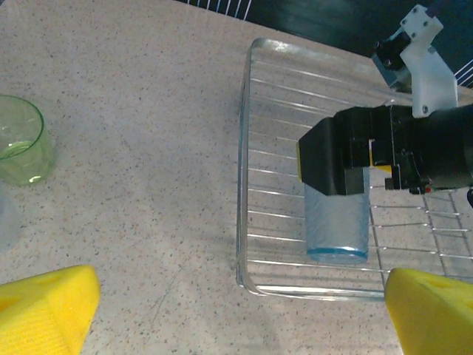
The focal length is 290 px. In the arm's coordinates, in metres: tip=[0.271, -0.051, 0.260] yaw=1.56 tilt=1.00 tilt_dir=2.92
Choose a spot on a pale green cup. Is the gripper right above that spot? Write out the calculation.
Pale green cup: at (26, 157)
Spot straight below the gripper: (169, 316)
Offset right in the image ≈ -0.154 m
Offset up in the image ≈ 0.128 m
Image right, in the arm's axes = (cos(yaw), sin(yaw)) = (cos(1.56), sin(1.56)) = (0.011, 1.000)
Image up, in the arm's axes = (-sin(yaw), cos(yaw)) = (-1.000, 0.011)
Move = offset right * image right + offset up * image up = -0.154 * (0.011, 1.000) + 0.128 * (-1.000, 0.011) = (-0.130, -0.153) m
Target = tip + move = (0.271, -0.051) + (-0.130, -0.153) = (0.141, -0.204) m
Length of the move = sqrt((-0.130)^2 + (-0.153)^2) = 0.201 m
Lined up (within 0.02 m)? 0.201 >= 0.02, so no
